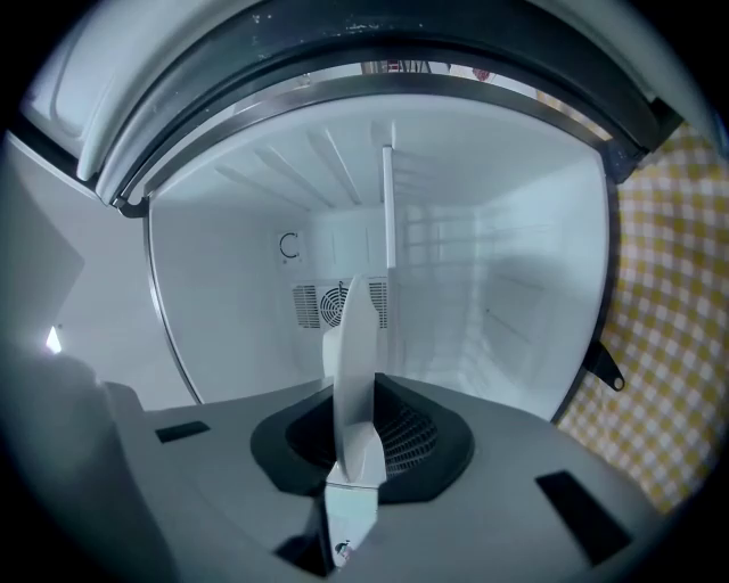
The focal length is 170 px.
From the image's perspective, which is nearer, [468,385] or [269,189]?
[269,189]

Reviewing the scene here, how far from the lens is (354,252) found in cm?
28.6

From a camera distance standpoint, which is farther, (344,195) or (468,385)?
(468,385)

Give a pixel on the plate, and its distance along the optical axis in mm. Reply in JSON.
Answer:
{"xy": [355, 343], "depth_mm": 96}

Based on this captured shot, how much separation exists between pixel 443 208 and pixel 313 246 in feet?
0.749

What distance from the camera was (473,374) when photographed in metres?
0.280

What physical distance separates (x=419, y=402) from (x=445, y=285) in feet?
0.826

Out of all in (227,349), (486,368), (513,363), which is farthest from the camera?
(486,368)

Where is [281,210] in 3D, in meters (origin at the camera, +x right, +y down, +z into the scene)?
(-0.121, -0.121, 0.228)

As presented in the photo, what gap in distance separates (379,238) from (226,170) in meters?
0.224

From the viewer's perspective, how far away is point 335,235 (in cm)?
28.3

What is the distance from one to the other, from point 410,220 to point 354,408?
264 mm

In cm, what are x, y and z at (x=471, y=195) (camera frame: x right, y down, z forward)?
(14.2, -12.8, 19.0)

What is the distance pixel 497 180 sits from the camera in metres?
0.135

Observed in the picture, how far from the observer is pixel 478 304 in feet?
0.886

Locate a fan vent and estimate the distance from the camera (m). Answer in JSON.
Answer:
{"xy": [333, 306], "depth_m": 0.312}

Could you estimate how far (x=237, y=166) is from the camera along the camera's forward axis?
9.8cm

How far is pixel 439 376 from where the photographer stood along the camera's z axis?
32.5cm

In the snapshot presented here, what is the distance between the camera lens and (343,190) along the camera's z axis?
18.4 cm
